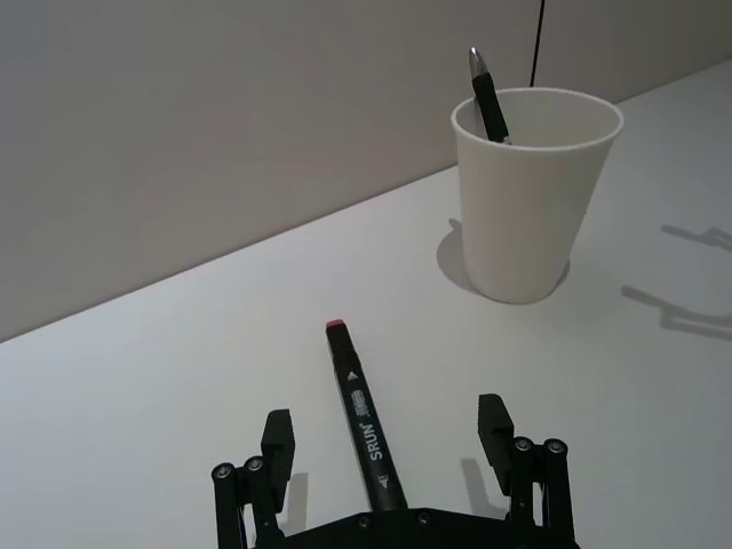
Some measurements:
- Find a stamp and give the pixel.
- No stamp visible.
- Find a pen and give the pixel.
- (363, 414)
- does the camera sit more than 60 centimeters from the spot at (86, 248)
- No.
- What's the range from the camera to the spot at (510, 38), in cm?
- 40.1 centimeters.
